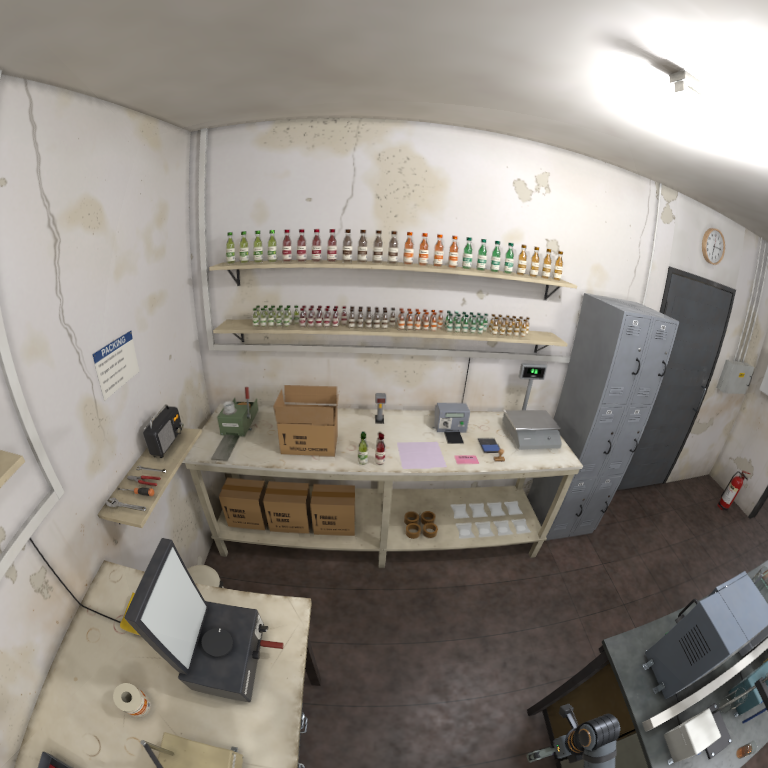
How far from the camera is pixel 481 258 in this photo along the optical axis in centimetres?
185.9

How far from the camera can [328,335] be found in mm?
2155

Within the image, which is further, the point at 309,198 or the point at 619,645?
the point at 309,198

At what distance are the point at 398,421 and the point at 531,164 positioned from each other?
179.5cm

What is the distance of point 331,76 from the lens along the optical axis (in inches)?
40.23

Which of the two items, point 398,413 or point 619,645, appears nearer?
point 619,645

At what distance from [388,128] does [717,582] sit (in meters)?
4.093

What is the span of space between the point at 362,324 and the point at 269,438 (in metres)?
0.846

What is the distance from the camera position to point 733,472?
2.614 meters

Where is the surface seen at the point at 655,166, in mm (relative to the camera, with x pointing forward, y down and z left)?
(1402, -1269, -1584)

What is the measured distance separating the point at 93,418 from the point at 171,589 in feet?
2.742

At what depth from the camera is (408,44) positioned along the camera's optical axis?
2.472 feet

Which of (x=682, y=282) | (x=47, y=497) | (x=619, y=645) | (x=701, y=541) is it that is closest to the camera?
(x=47, y=497)

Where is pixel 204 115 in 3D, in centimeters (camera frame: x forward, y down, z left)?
(130.9, -136.3, 91.1)

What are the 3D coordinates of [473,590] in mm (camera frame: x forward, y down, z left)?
(2056, 1361, -590)

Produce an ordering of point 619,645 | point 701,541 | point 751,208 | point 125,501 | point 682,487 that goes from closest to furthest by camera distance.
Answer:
point 619,645 → point 125,501 → point 751,208 → point 701,541 → point 682,487

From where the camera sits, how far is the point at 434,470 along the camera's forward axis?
6.006 feet

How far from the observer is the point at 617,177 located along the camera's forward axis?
1724mm

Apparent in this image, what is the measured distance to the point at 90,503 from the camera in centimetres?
104.4

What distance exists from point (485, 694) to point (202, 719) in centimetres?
149.3

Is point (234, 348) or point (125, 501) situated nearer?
point (125, 501)

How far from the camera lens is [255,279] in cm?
198.0

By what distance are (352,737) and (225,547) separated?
150.8 cm
